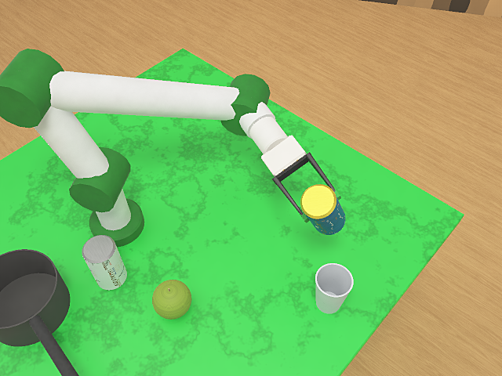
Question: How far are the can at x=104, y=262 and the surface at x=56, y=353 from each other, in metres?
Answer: 0.19

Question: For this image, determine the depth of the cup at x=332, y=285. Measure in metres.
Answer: 1.02

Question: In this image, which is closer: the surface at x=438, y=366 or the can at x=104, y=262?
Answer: can at x=104, y=262

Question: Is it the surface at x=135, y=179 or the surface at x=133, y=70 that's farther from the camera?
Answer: surface at x=133, y=70

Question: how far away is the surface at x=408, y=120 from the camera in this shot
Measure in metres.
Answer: 2.60

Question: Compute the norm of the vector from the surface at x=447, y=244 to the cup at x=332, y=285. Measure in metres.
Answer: 1.29

